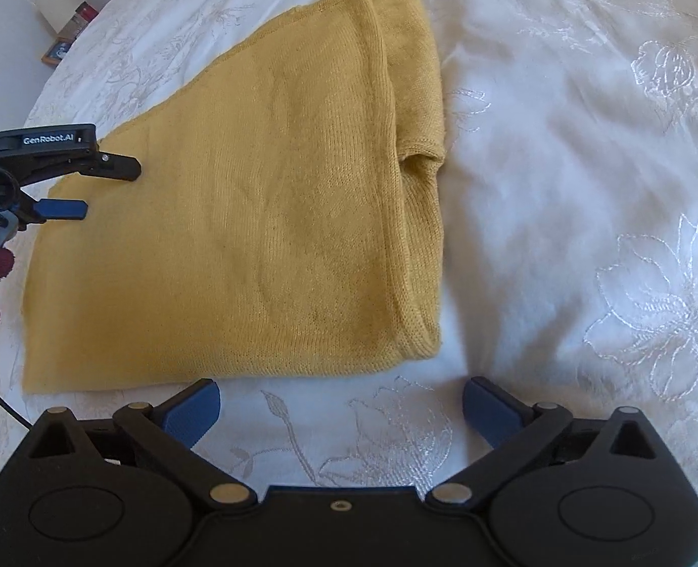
Give the 3D distance separating the point at (464,461) and the point at (615,142). Round it. Reply in plain English. My estimate is 14 cm.
Where along the depth axis is the garment at (258,217), counting from the camera? Round it. Reply in plain English. About 18 cm from the camera.
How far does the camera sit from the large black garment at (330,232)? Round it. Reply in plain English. No large black garment in view, so I can't say.
For this image, determine the depth of the point at (379,305). Round it. Reply in plain English. I'd say 13 cm.
